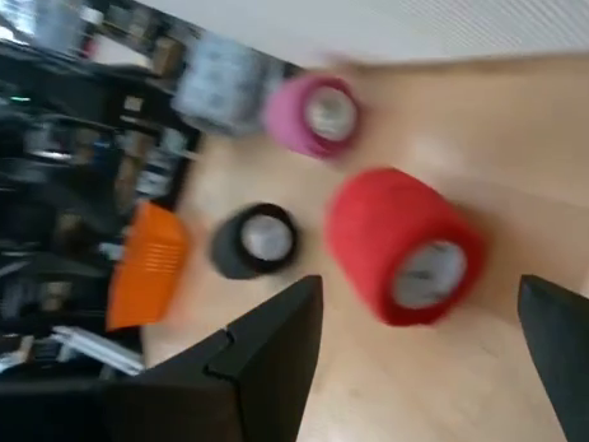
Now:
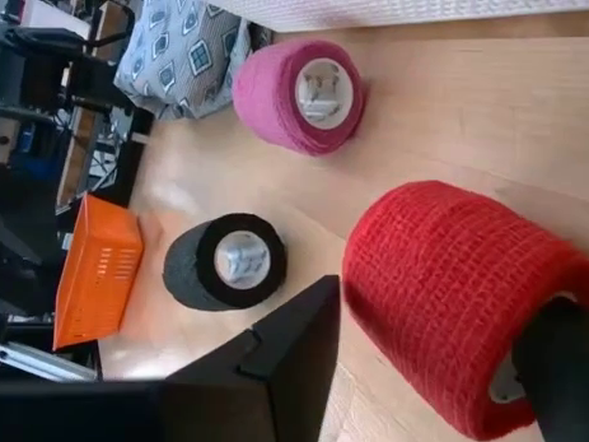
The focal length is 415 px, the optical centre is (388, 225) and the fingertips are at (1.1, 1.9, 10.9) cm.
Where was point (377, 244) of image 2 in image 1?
[343, 210]
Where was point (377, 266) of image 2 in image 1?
[342, 225]
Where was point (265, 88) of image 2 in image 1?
[288, 109]
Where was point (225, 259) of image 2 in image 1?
[255, 236]
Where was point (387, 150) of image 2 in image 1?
[374, 154]
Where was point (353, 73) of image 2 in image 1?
[354, 99]
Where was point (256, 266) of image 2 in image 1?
[278, 244]
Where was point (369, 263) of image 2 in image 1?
[338, 223]
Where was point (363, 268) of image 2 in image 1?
[334, 226]
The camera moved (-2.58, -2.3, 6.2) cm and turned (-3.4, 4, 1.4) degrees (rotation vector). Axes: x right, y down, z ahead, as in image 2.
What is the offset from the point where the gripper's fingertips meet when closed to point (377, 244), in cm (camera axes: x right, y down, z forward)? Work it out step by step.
Match in image 1: (343, 210)
Lens distortion: small
Without the rotation = (343, 210) rotated by (3.4, -4, -1.4) degrees = (313, 186)
Shift in x = 313 - 377 = -64 px
Pixels from centre = 313 - 388 = -75 px
Depth = (focal length * move right - pixels from centre * move ahead) / shift = (415 * (-2.58) - (-75) * 6.2) / (-64) = (-1070.7 - (-465)) / (-64) = -605.7 / (-64) = 9.5 cm
Right of the camera = (x - centre x) * depth / focal length = (377 - 388) * 9.5 / 415 = -0.3 cm
Down from the camera = (y - centre y) * depth / focal length = (244 - 225) * 9.5 / 415 = 0.4 cm
From the fingertips = (right, down, depth) - fingertips = (-0.3, 0.4, 9.5) - (1.1, 1.9, 10.9) = (-1.4, -1.5, -1.4) cm
Between the fingers? no
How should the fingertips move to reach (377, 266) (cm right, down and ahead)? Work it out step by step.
Match in image 1: (342, 225)
Lens distortion: small
Without the rotation = (342, 225) rotated by (3.4, -4, -1.4) degrees = (312, 202)
Shift in x = 312 - 377 = -65 px
Pixels from centre = 312 - 388 = -76 px
Depth = (focal length * move right - pixels from centre * move ahead) / shift = (415 * (-2.58) - (-76) * 6.2) / (-65) = (-1070.7 - (-471.2)) / (-65) = -599.5 / (-65) = 9.2 cm
Right of the camera = (x - centre x) * depth / focal length = (377 - 388) * 9.2 / 415 = -0.2 cm
Down from the camera = (y - centre y) * depth / focal length = (266 - 225) * 9.2 / 415 = 0.9 cm
From the fingertips = (right, down, depth) - fingertips = (-0.2, 0.9, 9.2) - (1.1, 1.9, 10.9) = (-1.3, -1.0, -1.7) cm
Between the fingers? maybe
